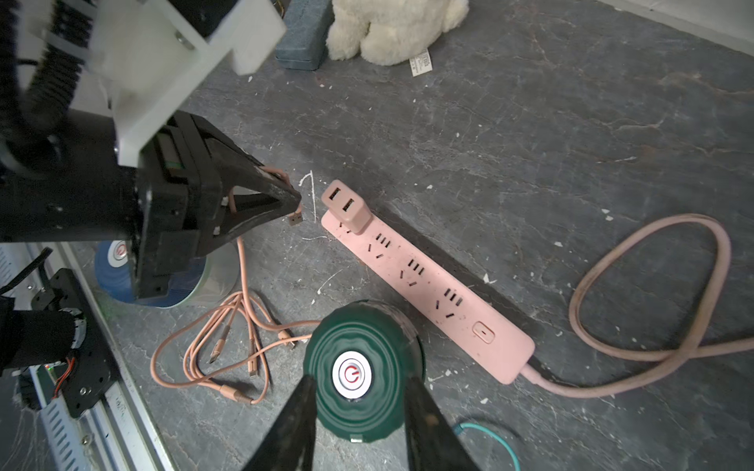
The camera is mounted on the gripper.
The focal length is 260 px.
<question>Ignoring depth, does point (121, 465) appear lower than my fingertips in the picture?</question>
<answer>Yes.</answer>
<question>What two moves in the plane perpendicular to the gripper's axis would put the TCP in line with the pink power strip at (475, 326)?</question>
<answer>9.8 centimeters right and 8.3 centimeters down.</answer>
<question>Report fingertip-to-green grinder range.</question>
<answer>7.6 centimeters.</answer>
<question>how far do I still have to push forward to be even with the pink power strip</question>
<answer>11.4 centimeters.</answer>
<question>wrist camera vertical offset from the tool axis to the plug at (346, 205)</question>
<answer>0.3 centimeters up.</answer>
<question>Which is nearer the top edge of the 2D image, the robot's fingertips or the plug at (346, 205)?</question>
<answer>The plug at (346, 205).</answer>
